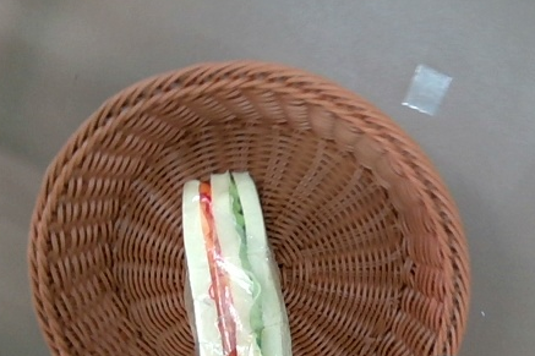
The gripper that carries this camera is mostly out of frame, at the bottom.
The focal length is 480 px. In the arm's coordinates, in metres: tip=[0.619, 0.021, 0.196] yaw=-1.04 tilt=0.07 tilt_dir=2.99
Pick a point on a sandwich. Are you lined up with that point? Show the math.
Sandwich: at (234, 296)
Spot straight below the gripper: (319, 207)
Gap right in the image ≈ -0.046 m
Gap up in the image ≈ -0.033 m
Image right, in the arm's axes = (cos(yaw), sin(yaw)) = (cos(-1.04), sin(-1.04)) = (0.506, -0.862)
Image up, in the arm's axes = (-sin(yaw), cos(yaw)) = (0.862, 0.506)
Move = gap right · image right + gap up · image up = -0.046 · (0.506, -0.862) + (-0.033) · (0.862, 0.506) = (-0.052, 0.023) m
Target = tip + move = (0.619, 0.021) + (-0.052, 0.023) = (0.567, 0.044) m
Length of the move = √((-0.052)² + 0.023²) = 0.057 m
Lined up (within 0.02 m)? 0.057 ≥ 0.02, so no
